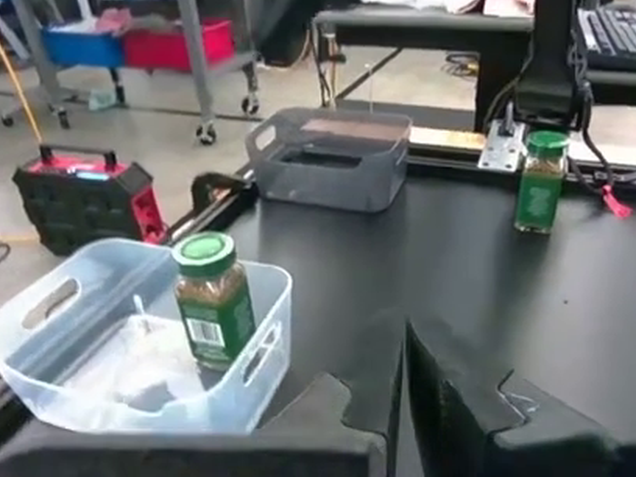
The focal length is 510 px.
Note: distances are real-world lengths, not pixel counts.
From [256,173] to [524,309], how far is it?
0.371m

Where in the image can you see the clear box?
(64, 363)

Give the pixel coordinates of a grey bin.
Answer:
(329, 159)

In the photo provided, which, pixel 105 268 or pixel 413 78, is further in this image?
pixel 413 78

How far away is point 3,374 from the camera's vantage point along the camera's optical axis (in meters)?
0.364

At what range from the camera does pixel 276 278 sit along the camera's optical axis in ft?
1.312

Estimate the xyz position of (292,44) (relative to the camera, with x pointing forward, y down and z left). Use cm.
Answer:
(24.1, -9.2, 1.2)

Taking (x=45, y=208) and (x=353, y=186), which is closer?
(x=353, y=186)

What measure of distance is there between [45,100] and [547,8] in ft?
13.805

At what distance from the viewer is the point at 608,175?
0.613 metres

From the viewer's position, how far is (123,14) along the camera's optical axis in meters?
3.399

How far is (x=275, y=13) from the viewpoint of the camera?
0.219m

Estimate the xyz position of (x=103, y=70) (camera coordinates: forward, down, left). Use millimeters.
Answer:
(4316, -1391, 1767)

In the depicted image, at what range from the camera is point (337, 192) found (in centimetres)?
62.1

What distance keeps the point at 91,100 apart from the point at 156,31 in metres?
1.071

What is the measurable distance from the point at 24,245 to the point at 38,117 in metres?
1.900

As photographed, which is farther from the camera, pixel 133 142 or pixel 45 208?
pixel 133 142

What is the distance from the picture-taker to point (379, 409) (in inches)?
2.46

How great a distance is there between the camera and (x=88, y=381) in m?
0.427
